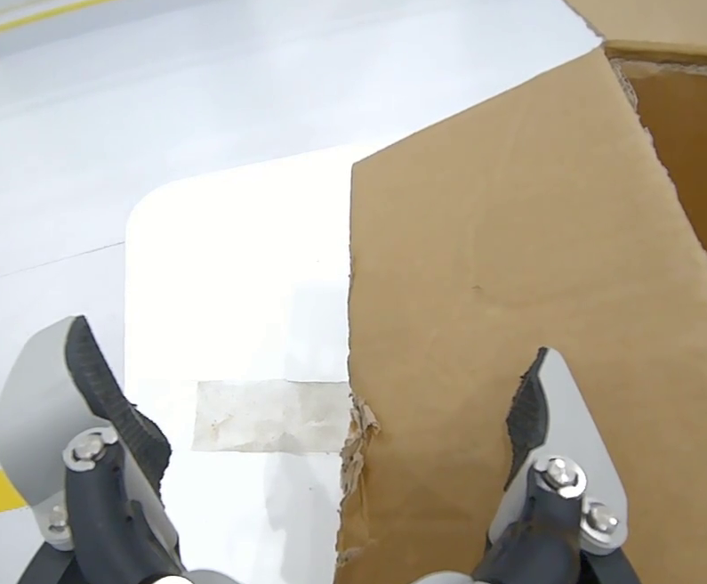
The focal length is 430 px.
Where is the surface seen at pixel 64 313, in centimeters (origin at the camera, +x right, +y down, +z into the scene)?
(-76.0, 5.3, 105.1)

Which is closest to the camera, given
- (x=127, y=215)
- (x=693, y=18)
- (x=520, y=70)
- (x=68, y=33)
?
(x=693, y=18)

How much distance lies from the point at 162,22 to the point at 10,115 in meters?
0.786

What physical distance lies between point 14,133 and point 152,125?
550 millimetres

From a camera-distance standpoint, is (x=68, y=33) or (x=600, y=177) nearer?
(x=600, y=177)

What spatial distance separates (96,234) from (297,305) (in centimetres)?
116.8

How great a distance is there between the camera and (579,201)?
13.6 cm

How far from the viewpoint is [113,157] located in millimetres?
1400

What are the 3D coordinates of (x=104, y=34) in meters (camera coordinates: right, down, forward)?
(-1.117, -1.164, 1.883)

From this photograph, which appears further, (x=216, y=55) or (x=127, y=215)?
(x=216, y=55)

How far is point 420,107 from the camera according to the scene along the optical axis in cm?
151.3

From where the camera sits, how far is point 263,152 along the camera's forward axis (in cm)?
139.0

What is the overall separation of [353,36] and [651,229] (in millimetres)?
1929

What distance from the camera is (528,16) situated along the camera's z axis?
6.120ft

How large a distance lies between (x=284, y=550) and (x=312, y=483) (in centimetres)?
4.0

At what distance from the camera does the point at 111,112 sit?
1.541 metres

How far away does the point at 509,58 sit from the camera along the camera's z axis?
168.2 cm

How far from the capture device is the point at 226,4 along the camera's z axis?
1982mm

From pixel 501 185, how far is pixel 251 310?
0.206 meters

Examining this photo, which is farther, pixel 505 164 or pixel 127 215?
pixel 127 215

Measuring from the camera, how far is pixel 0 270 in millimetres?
1140

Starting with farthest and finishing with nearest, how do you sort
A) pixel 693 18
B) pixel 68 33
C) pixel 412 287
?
pixel 68 33 > pixel 693 18 > pixel 412 287

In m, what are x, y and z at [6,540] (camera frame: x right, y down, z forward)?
(-0.727, 0.516, 0.760)
